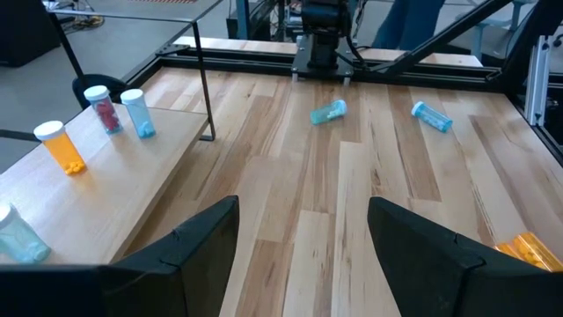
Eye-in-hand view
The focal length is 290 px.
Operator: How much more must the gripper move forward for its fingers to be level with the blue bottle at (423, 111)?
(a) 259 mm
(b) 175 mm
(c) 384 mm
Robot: (c) 384 mm
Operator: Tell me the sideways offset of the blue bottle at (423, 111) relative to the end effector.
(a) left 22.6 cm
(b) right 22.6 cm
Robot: (b) right 22.6 cm
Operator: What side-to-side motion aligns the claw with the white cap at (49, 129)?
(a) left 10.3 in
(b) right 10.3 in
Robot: (a) left 10.3 in
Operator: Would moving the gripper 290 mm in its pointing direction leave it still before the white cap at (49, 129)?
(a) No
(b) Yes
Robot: (a) No
